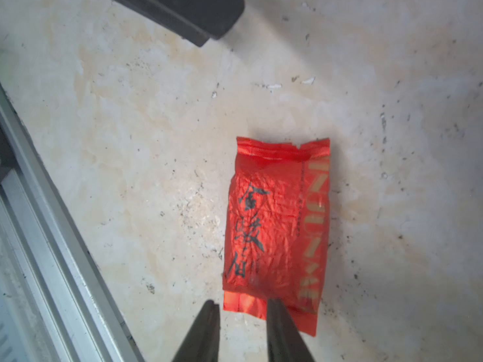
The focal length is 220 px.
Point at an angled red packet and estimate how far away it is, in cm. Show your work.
Position in the image: (278, 211)
Edges: (226, 229), (327, 237)
Size in the image = √((327 - 226)² + (237 - 229)²) = 101 px
True size ≈ 5.4 cm
Depth = focal length × true size / size in the image = 220 × 5.4 / 101 = 11.8 cm
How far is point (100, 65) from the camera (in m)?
0.188
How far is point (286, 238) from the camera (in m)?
0.112
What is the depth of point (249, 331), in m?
0.141
